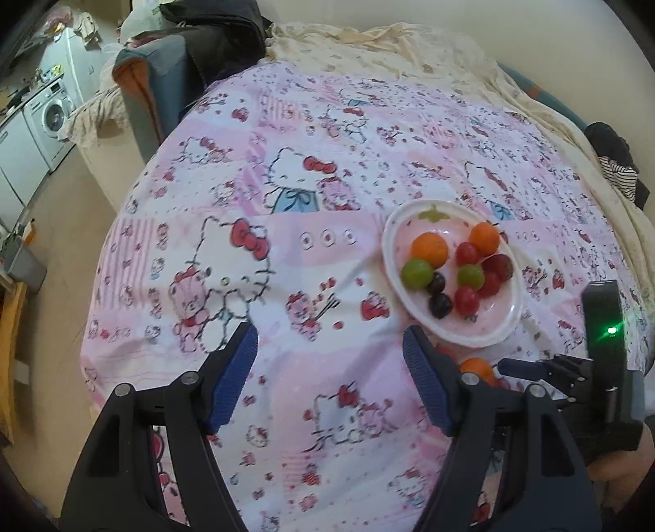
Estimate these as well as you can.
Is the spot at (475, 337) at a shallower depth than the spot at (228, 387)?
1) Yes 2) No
2
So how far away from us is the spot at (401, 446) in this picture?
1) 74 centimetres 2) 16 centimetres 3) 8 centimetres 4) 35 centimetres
2
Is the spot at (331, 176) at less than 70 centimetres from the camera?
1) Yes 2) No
1
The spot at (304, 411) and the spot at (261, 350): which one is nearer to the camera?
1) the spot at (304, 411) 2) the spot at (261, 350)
1
